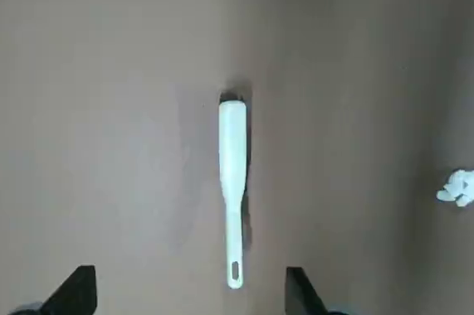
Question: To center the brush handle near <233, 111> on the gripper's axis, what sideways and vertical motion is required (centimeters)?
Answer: 3.6 centimeters to the right, 9.1 centimeters up

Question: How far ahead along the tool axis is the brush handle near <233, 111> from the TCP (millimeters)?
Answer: 300 millimeters

